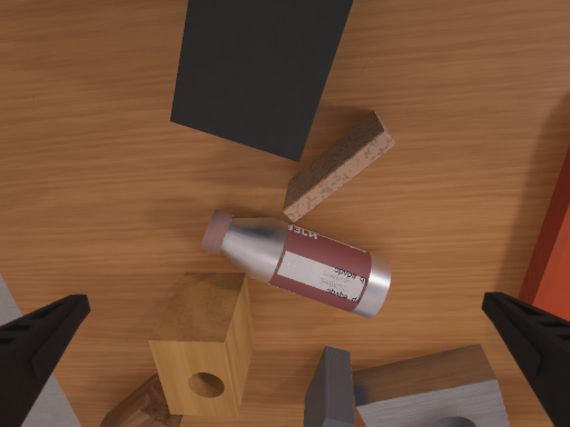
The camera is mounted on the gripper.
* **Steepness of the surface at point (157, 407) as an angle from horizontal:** 90 degrees
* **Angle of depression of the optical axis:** 62 degrees
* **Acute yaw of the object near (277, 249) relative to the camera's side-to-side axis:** 20 degrees
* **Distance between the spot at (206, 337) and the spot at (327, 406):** 4 inches
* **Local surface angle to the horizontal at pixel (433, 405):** 0 degrees
